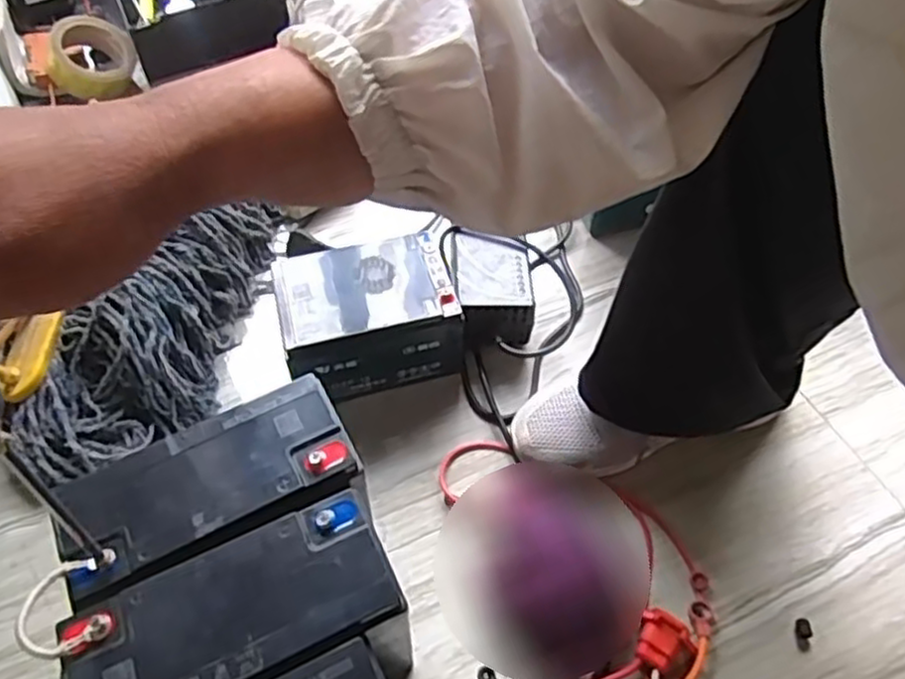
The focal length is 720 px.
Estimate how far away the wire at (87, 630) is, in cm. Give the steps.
Endpoints: (66, 561), (66, 657)
Actual size ≈ 5.1 cm
Apparent size = 657 − 561 = 96 px
Depth = focal length × actual size / apparent size = 720 × 5.1 / 96 = 38.2 cm
